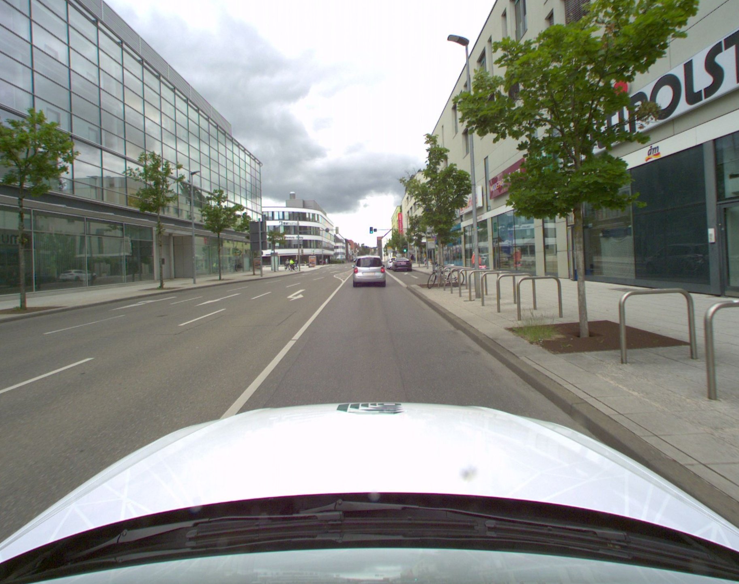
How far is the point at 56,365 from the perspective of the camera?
20.6ft

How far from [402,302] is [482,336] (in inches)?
243

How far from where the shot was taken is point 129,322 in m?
11.1

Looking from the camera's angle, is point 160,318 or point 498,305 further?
point 160,318

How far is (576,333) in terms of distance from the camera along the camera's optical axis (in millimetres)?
6787

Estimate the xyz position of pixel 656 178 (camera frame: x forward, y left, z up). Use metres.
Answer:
(11.16, -8.22, 3.24)

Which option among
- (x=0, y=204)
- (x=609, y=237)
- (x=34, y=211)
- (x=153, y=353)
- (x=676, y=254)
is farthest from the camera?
(x=34, y=211)

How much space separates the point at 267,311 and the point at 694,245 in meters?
11.5

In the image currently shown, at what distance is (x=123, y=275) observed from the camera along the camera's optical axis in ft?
85.0

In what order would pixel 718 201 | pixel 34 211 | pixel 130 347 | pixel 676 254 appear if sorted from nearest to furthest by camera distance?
pixel 130 347 < pixel 718 201 < pixel 676 254 < pixel 34 211

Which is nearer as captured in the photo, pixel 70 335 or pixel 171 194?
pixel 70 335

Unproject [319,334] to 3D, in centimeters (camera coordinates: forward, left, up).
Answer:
(785, 101, -81)

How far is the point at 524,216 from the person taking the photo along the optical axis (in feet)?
20.6

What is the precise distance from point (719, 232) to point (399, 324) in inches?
311

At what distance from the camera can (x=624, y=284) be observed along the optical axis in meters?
13.1

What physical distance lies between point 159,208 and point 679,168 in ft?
81.6

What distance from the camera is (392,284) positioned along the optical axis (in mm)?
20654

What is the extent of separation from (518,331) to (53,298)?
21.6 meters

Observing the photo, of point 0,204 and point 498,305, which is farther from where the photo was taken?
point 0,204

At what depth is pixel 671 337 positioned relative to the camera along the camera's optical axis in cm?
602

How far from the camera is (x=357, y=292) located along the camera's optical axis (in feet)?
54.5

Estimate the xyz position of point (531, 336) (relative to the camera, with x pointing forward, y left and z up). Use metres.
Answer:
(6.42, -2.57, -0.67)

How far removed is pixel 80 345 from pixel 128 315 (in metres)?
5.39
